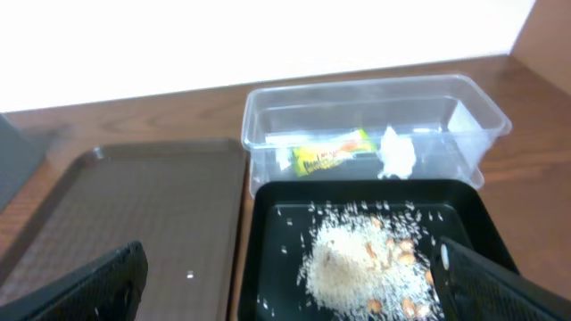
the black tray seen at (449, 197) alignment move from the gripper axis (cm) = right by 21.3 and down by 12.8
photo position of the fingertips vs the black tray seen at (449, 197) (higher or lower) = lower
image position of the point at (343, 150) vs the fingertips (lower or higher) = higher
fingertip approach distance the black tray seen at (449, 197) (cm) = 24.7
